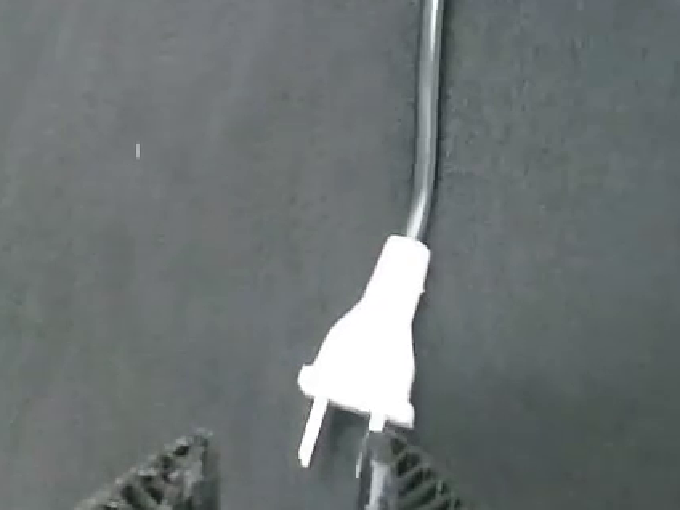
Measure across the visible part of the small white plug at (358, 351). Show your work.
Real span ≈ 2.0 cm
Edges: (321, 348), (413, 357)
Span in pixels = √((413 − 321)² + (357 − 348)²) = 92 px
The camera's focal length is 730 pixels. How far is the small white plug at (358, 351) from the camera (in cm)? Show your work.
Distance = focal length × real span / span in pixels = 730 × 2.0 / 92 = 15.9 cm
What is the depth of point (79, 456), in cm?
16.8
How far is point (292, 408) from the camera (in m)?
0.164
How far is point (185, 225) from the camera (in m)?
0.165
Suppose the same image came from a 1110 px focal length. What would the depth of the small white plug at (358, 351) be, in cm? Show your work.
Distance = focal length × real span / span in pixels = 1110 × 2.0 / 92 = 24.1 cm
